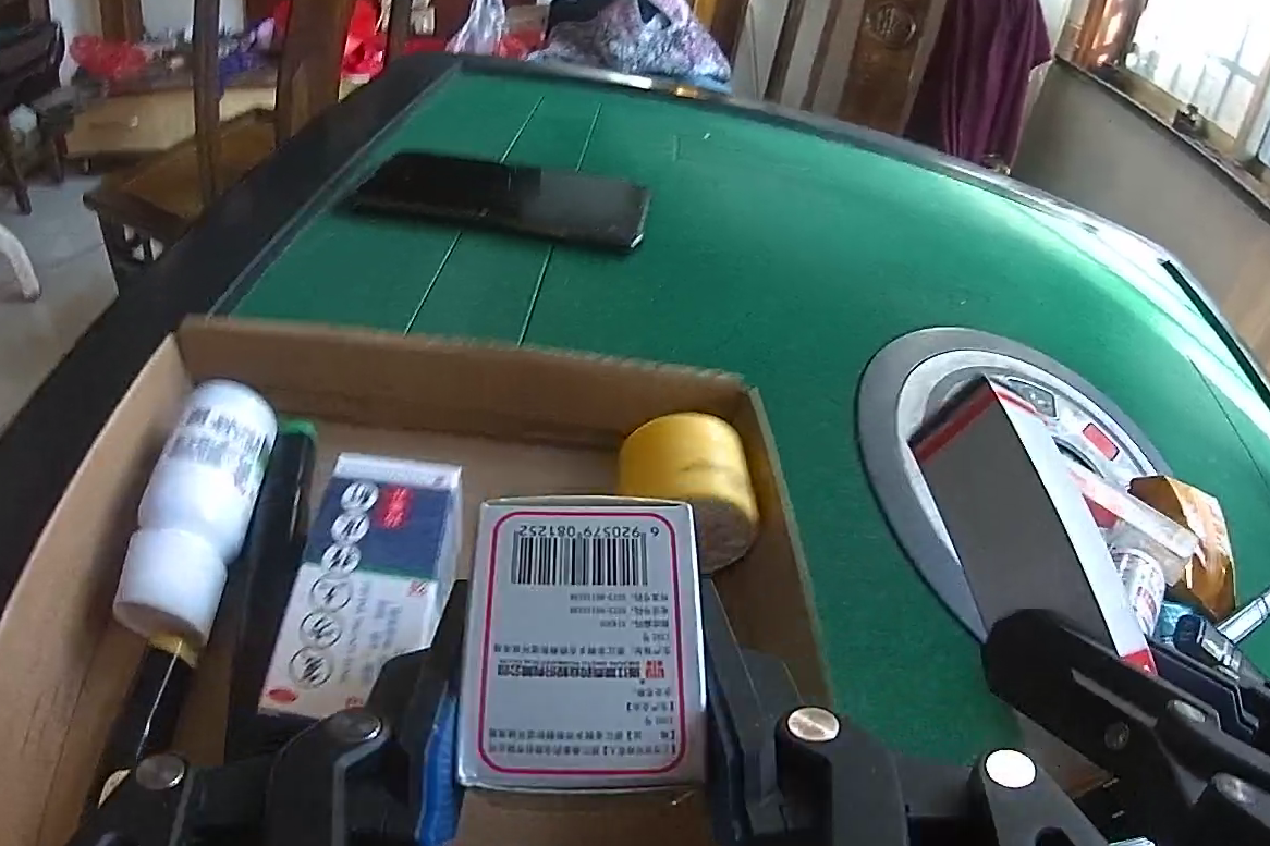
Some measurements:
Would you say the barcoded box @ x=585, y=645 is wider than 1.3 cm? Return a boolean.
True

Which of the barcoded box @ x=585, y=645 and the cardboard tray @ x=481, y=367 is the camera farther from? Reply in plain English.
As for the barcoded box @ x=585, y=645 and the cardboard tray @ x=481, y=367, the farther away is the cardboard tray.

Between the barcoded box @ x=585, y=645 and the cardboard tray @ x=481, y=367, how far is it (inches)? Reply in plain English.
Between the cardboard tray @ x=481, y=367 and the barcoded box @ x=585, y=645, the distance is 5.2 in.

